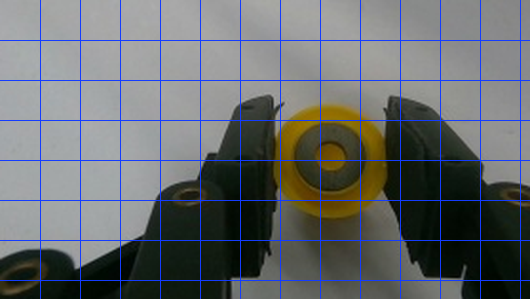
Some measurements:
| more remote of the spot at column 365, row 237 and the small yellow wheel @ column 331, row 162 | the spot at column 365, row 237 |
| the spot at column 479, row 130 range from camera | 0.129 meters |
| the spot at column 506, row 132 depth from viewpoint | 0.127 meters |
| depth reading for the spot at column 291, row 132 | 0.092 meters |
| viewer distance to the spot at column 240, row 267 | 0.081 meters |
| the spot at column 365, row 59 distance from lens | 0.143 meters |
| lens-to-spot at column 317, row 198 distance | 0.091 meters |
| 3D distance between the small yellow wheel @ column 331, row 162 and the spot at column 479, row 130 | 0.067 meters |
